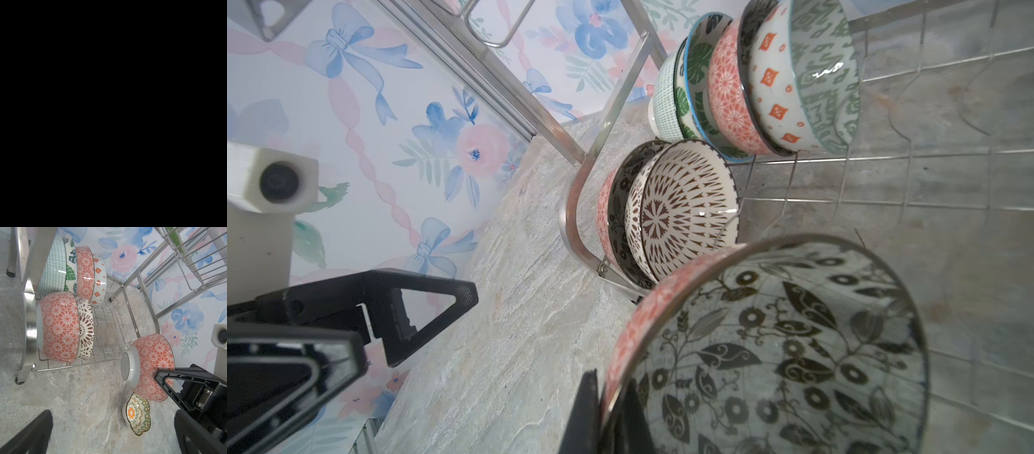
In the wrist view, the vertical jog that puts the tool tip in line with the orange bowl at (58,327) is 2.9 centimetres up.
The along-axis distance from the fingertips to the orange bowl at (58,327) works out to 10.1 centimetres.
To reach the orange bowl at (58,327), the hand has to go left.
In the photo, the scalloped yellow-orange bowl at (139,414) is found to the right of the gripper.
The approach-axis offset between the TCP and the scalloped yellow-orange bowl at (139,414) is 18.9 centimetres.
